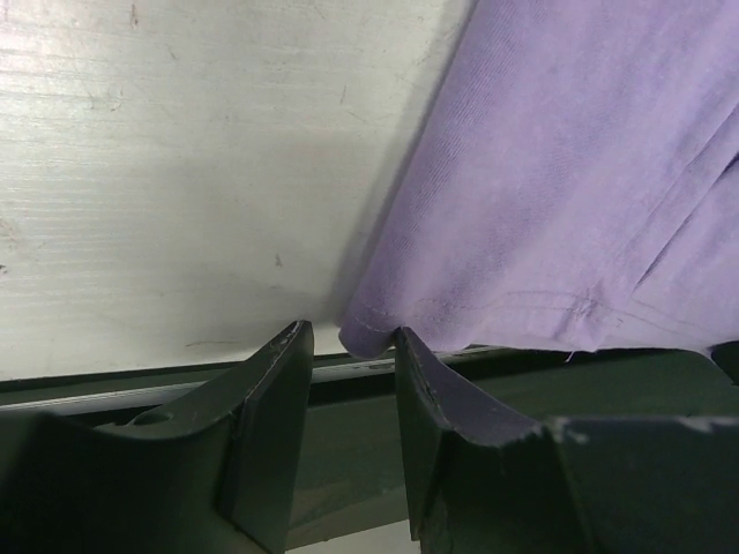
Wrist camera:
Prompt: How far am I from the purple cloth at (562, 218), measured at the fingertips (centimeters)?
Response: Approx. 7.8 cm

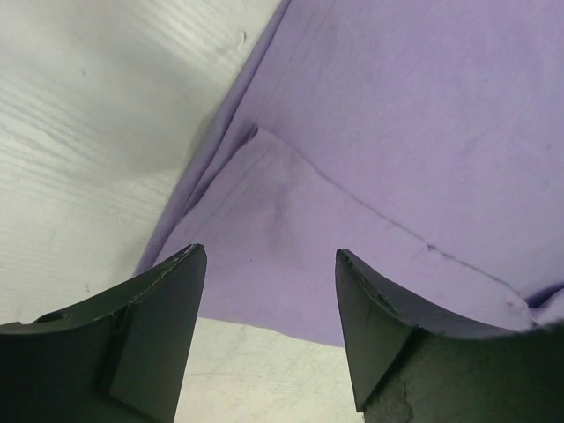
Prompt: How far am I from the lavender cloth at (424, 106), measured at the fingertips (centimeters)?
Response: Approx. 15.2 cm

